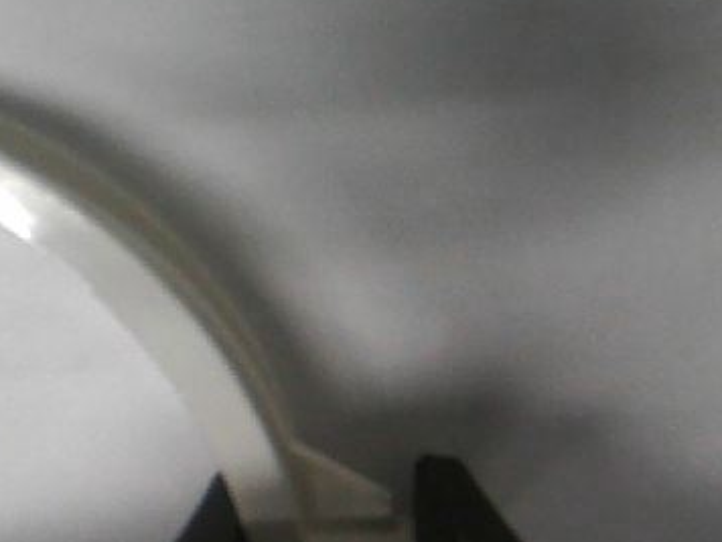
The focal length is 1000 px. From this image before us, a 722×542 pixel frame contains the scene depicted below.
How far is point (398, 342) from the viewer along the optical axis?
0.123 m

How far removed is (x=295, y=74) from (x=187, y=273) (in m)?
0.027

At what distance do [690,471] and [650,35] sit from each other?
0.177ft

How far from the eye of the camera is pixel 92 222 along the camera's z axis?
0.344ft

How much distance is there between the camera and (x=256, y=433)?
0.106 metres

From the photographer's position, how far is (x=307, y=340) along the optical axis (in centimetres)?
12.2

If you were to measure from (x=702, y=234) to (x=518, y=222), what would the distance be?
22 mm

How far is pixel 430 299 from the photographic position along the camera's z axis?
0.122m

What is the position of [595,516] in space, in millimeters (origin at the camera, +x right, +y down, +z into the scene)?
(29, 31, 127)

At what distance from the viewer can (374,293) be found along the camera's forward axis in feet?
0.400

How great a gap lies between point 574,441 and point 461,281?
0.082ft

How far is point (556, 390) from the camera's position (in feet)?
0.409

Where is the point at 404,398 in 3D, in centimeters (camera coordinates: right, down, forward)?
(0.5, 1.6, 12.4)

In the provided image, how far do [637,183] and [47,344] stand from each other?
7.4 cm

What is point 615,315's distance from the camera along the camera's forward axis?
124 mm

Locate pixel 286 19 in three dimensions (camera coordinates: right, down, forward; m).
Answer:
(-0.009, -0.029, 0.117)

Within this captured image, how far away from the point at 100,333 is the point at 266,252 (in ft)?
0.075

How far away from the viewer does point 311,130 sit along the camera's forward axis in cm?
11.9
